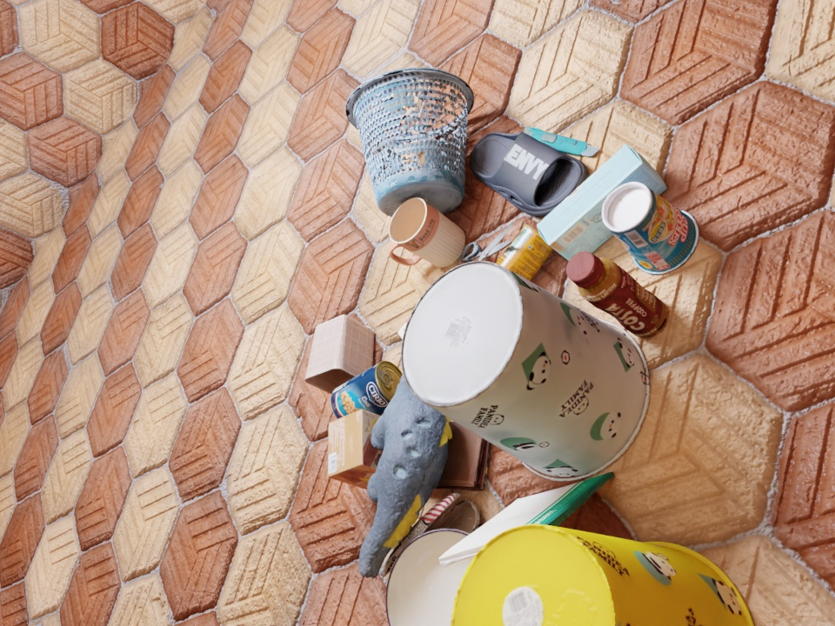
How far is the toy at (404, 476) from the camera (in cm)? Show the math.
Opposite edges: (404, 377), (371, 576)
True span ≈ 29.2 cm
Span in pixels = √((404 − 371)² + (576 − 377)²) = 202 px
Focal length ≈ 800 px
Distance = focal length × true span / span in pixels = 800 × 29.2 / 202 = 115.6 cm
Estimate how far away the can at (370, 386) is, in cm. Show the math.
Opposite edges: (333, 413), (401, 373)
True span ≈ 13.0 cm
Span in pixels = √((401 − 333)² + (413 − 373)²) = 79 px
Distance = focal length × true span / span in pixels = 800 × 13.0 / 79 = 131.6 cm
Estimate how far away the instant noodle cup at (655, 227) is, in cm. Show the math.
Opposite edges: (619, 185), (683, 264)
True span ≈ 13.2 cm
Span in pixels = √((683 − 619)² + (264 − 185)²) = 102 px
Distance = focal length × true span / span in pixels = 800 × 13.2 / 102 = 103.5 cm
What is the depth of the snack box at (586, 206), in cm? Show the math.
Opposite edges: (553, 249), (649, 163)
True span ≈ 18.2 cm
Span in pixels = √((649 − 553)² + (249 − 163)²) = 129 px
Distance = focal length × true span / span in pixels = 800 × 18.2 / 129 = 112.9 cm
